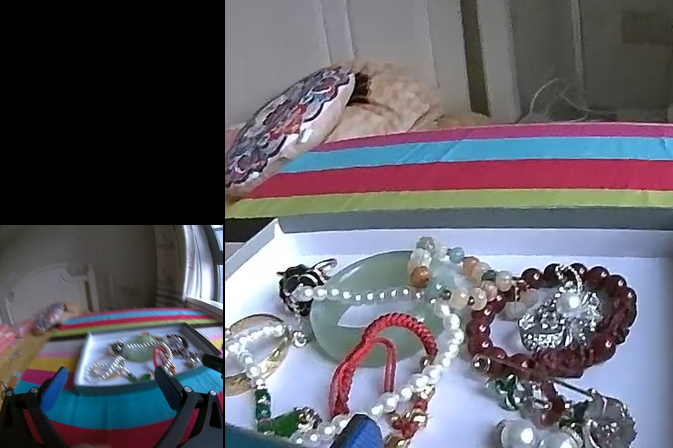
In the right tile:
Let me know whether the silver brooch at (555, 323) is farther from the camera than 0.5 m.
No
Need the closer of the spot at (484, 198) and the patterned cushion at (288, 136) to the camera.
The spot at (484, 198)
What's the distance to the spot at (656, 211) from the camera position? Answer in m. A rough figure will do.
0.24 m
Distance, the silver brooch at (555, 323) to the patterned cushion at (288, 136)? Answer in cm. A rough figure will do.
85 cm
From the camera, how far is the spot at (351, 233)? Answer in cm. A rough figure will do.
33 cm
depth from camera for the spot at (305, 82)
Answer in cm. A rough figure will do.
107 cm
